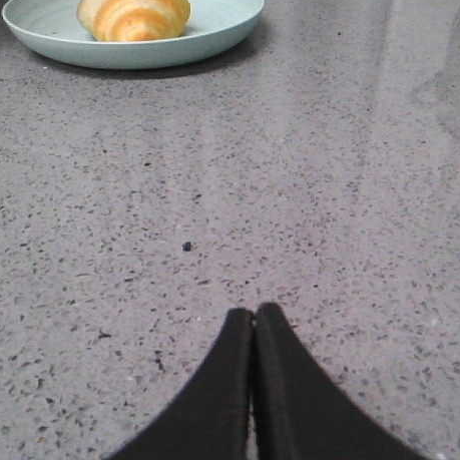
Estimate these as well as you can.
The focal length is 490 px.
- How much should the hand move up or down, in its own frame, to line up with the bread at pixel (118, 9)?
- Move 80 millimeters up.
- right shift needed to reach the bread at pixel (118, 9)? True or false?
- false
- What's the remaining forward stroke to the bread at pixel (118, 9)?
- Close to 279 millimeters.
